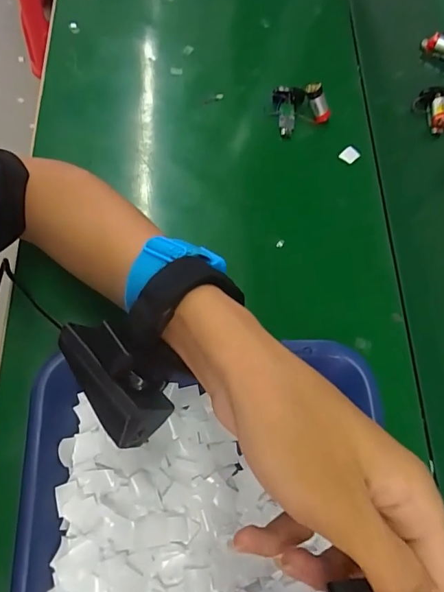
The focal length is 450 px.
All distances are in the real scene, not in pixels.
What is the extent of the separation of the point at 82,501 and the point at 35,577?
51 millimetres

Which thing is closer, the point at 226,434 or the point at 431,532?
the point at 431,532

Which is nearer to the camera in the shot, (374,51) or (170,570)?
(170,570)

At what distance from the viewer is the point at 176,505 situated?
307 mm

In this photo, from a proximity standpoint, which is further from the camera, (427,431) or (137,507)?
(427,431)

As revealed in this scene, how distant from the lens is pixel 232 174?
440mm

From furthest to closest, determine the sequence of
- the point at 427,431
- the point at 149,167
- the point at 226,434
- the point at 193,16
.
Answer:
the point at 193,16 → the point at 149,167 → the point at 427,431 → the point at 226,434

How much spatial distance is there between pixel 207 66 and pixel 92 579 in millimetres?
488

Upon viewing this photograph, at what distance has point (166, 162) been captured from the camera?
437 mm

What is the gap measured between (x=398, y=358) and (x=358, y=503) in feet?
0.823

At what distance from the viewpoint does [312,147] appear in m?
0.463

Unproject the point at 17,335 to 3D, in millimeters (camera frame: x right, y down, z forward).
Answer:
(-158, 31, 338)

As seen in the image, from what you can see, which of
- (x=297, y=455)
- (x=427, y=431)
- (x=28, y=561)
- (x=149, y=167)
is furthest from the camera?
(x=149, y=167)

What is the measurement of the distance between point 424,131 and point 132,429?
0.464 meters

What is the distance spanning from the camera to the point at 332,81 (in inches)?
20.32

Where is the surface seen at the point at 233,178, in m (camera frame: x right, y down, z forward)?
(0.011, -0.115, 0.439)

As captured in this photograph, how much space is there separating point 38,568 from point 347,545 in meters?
0.217

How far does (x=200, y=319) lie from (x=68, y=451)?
0.574 feet

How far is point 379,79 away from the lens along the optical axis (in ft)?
1.743

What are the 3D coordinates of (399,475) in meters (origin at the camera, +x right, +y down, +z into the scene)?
(0.067, 0.068, 0.169)

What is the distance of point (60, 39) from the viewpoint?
0.493m

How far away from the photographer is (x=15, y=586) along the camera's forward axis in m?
0.267

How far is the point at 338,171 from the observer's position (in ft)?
1.502
